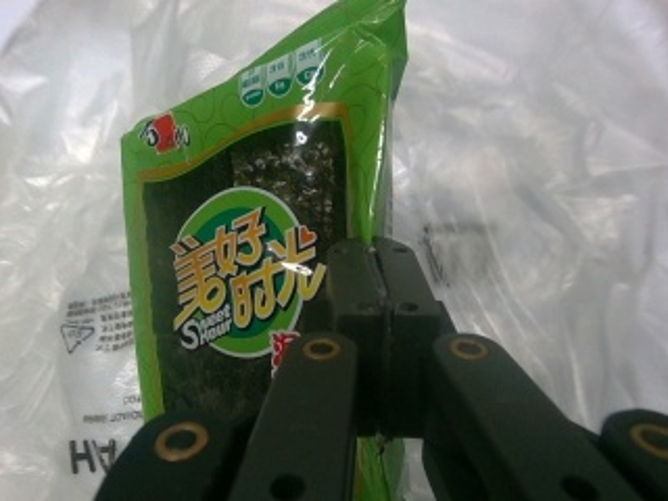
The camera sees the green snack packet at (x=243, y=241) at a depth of 12.6 cm.
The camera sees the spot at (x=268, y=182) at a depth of 12.2 cm.
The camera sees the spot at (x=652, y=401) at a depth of 15.5 cm.
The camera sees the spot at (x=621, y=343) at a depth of 16.0 cm.
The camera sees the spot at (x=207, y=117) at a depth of 13.3 cm.
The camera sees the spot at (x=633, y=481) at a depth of 5.1 cm.
